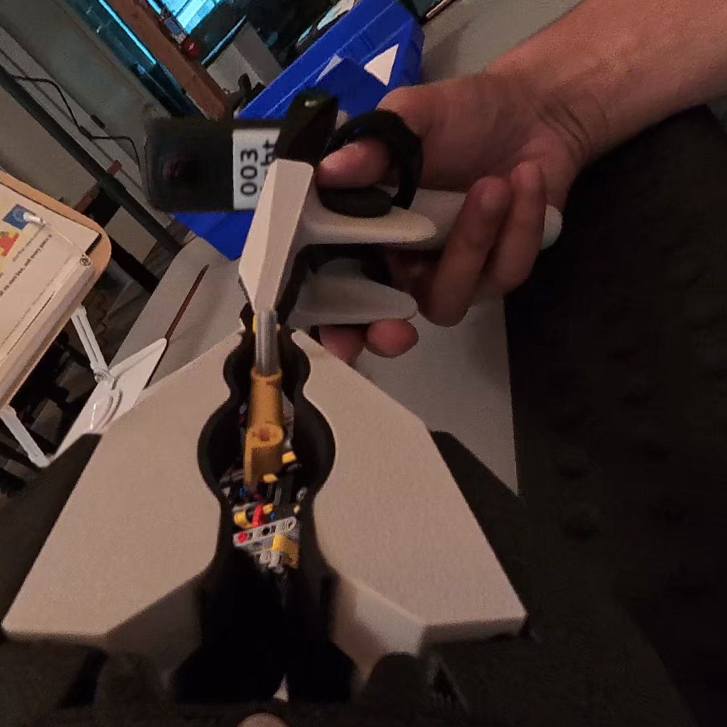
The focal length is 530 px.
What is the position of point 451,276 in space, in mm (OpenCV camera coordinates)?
(33, -35, 228)

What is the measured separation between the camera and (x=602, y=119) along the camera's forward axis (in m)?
0.273

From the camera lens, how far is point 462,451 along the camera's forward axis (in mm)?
95

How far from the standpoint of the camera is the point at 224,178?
0.877ft

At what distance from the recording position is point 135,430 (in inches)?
3.51

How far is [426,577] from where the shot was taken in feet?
0.234

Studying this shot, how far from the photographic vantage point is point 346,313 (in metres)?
0.190

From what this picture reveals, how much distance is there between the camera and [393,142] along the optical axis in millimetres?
201

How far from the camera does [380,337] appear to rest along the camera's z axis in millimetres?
195

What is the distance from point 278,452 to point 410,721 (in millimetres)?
65

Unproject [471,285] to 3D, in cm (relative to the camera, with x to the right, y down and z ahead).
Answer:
(4.2, -3.1, 23.1)

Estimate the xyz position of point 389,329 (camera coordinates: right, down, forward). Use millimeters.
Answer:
(7, -12, 195)

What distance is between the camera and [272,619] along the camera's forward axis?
0.209 m
